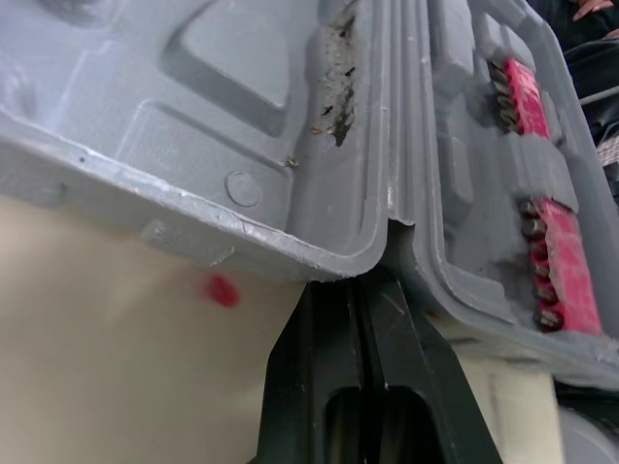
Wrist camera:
larger camera distance the spot at pixel 475,82 or the spot at pixel 582,279: The spot at pixel 475,82
nearest to cam (the spot at pixel 191,254|the spot at pixel 547,89): The spot at pixel 191,254
distance the spot at pixel 475,82 to the spot at pixel 547,89: 6 cm
extra camera distance the spot at pixel 556,94 compared to the spot at pixel 172,227: 12 cm
camera range to the spot at pixel 302,116: 11 cm
distance from the spot at pixel 191,254 to the spot at pixel 582,279: 12 cm
true distance the spot at pixel 556,94 to the spot at pixel 302,116: 15 cm
